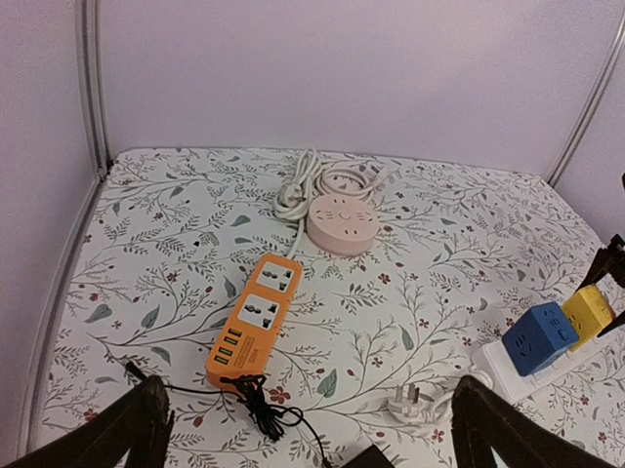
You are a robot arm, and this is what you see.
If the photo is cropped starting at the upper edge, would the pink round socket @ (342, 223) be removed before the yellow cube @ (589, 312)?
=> yes
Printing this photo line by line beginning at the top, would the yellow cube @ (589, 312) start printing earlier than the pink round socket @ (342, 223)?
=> no
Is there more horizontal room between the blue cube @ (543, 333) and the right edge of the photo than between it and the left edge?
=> no
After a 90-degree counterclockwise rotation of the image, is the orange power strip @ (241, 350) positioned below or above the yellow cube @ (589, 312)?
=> below
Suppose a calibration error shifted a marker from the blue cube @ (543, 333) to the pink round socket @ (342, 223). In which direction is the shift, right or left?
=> left
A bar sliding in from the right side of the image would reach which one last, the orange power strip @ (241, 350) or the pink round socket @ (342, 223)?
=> the orange power strip
